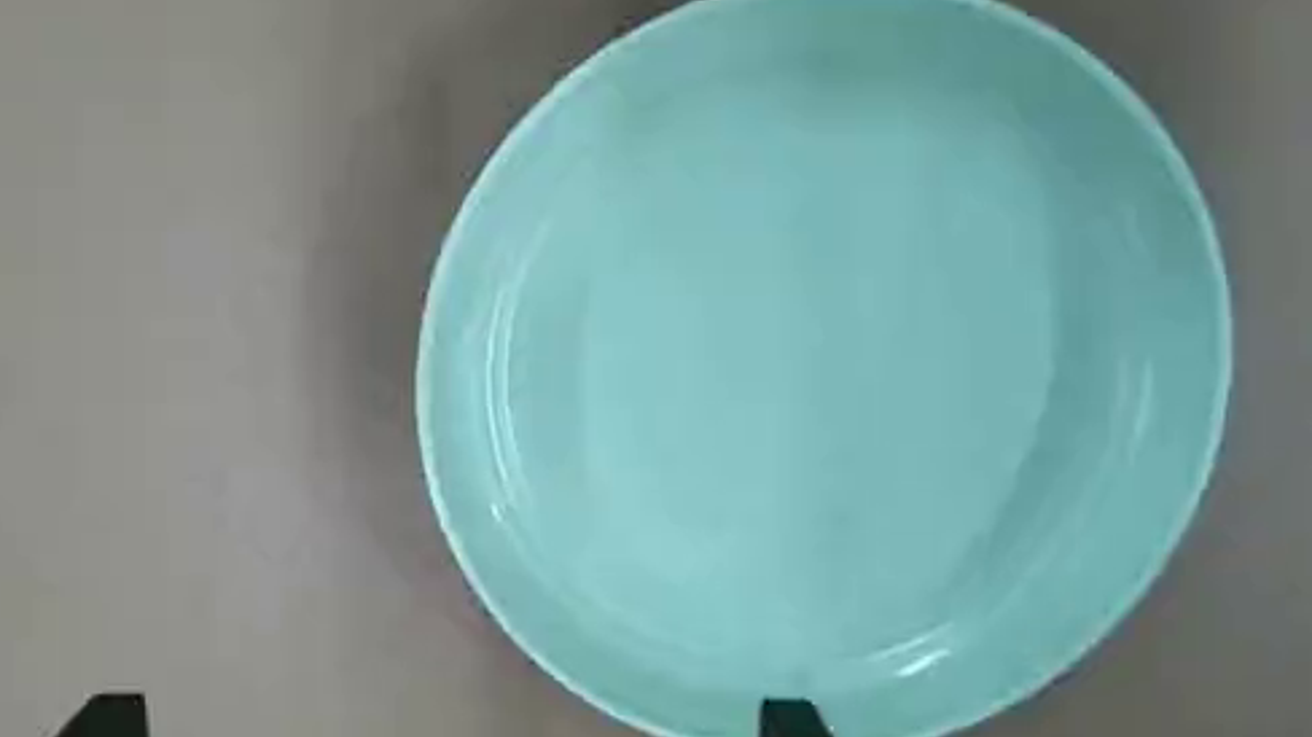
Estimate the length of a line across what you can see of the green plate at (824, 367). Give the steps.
Real span ≈ 19.8 cm
Opposite edges: (418, 365), (1230, 365)
Span in pixels = 1230 - 418 = 812 px
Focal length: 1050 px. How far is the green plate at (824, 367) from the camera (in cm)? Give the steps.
Distance = focal length · real span / span in pixels = 1050 · 19.8 / 812 = 25.6 cm
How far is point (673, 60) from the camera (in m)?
0.25
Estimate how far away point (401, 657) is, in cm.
29.5
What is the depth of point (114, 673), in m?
0.30
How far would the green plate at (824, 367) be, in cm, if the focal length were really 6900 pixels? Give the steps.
Distance = focal length · real span / span in pixels = 6900 · 19.8 / 812 = 168.3 cm
